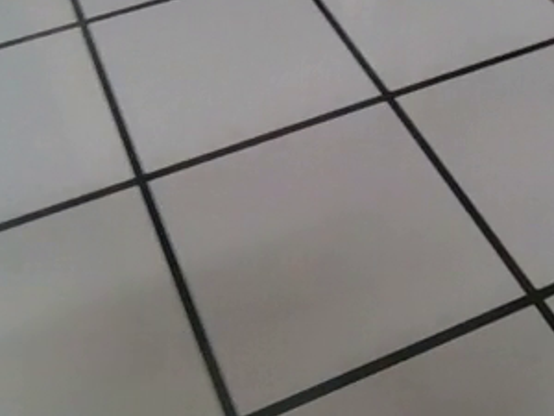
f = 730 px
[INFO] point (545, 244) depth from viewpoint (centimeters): 23.6
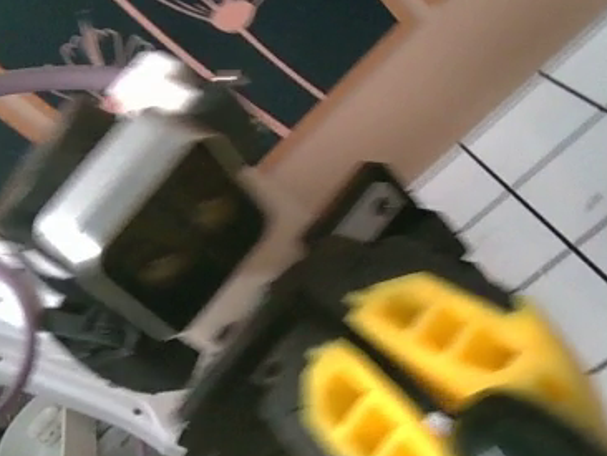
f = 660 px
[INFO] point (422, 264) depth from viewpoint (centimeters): 16.4
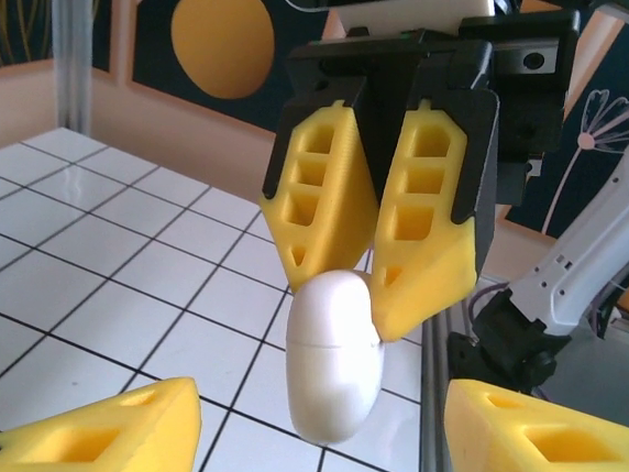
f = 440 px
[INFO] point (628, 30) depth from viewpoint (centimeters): 58.9
